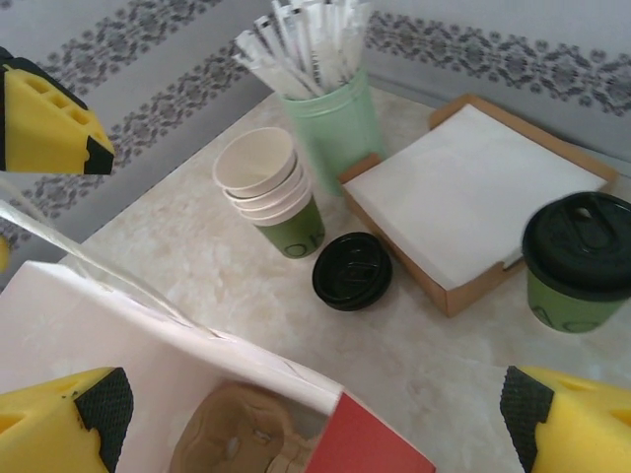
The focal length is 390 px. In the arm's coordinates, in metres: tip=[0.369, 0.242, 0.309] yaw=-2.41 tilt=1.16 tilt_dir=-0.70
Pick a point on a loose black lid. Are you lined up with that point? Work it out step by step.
Loose black lid: pixel (354, 271)
Spot straight below the gripper: below the picture
Error right in the picture ≈ -0.040 m
Error up in the picture ≈ 0.219 m
Picture right, in the arm's axes = (cos(yaw), sin(yaw)) = (cos(-2.41), sin(-2.41)) = (-0.744, -0.668)
Picture up, in the arm's axes = (-sin(yaw), cos(yaw)) = (0.668, -0.744)
Move = error right × picture right + error up × picture up = -0.040 × (-0.744, -0.668) + 0.219 × (0.668, -0.744) = (0.176, -0.136) m
New position = tip + move = (0.369, 0.242) + (0.176, -0.136) = (0.545, 0.106) m
Distance to move = √(0.176² + (-0.136)²) = 0.222 m
Lined up (within 0.02 m)? 0.222 ≥ 0.02, so no
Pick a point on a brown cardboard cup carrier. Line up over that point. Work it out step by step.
Brown cardboard cup carrier: pixel (232, 438)
Spot straight below the gripper: below the picture
Error right in the picture ≈ -0.174 m
Error up in the picture ≈ 0.057 m
Picture right, in the arm's axes = (cos(yaw), sin(yaw)) = (cos(-2.41), sin(-2.41)) = (-0.744, -0.668)
Picture up, in the arm's axes = (-sin(yaw), cos(yaw)) = (0.668, -0.744)
Move = error right × picture right + error up × picture up = -0.174 × (-0.744, -0.668) + 0.057 × (0.668, -0.744) = (0.168, 0.074) m
New position = tip + move = (0.369, 0.242) + (0.168, 0.074) = (0.537, 0.316) m
Distance to move = √(0.168² + 0.074²) = 0.184 m
Already lined up (within 0.02 m)? 0.184 ≥ 0.02, so no
